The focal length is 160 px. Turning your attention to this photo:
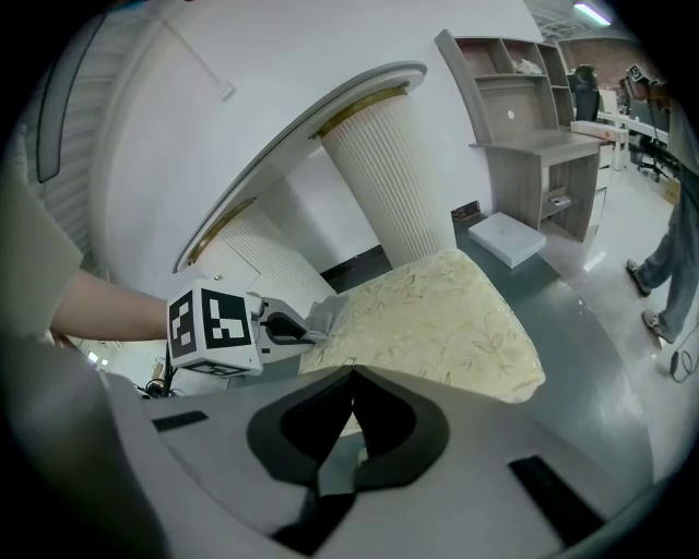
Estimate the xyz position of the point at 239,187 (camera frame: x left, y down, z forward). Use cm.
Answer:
(29.2, -25.1, 34.9)

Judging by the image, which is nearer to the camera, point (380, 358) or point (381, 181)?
point (380, 358)

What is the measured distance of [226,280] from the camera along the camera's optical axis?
0.561 metres

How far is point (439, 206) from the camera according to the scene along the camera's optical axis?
432 millimetres

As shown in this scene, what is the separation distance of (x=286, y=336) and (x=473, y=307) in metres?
0.272

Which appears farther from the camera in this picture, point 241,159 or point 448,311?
point 241,159

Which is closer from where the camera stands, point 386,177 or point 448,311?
point 448,311

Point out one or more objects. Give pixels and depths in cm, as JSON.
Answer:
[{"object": "seat", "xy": [442, 319], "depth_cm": 18.8}, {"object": "cloth", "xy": [329, 312], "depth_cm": 31.1}]

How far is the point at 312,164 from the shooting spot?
0.728 m

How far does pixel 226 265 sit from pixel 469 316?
0.725 metres

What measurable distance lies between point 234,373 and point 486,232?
103.0 cm

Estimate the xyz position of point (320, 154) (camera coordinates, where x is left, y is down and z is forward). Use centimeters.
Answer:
(15.4, -64.8, 70.2)

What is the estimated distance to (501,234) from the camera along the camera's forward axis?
24.15 inches

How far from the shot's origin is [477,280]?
0.196 m

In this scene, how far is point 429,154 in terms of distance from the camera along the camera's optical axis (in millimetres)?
339

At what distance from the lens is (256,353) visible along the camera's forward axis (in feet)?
0.456

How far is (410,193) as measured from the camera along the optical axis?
39.3 cm

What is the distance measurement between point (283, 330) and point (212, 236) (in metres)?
0.515
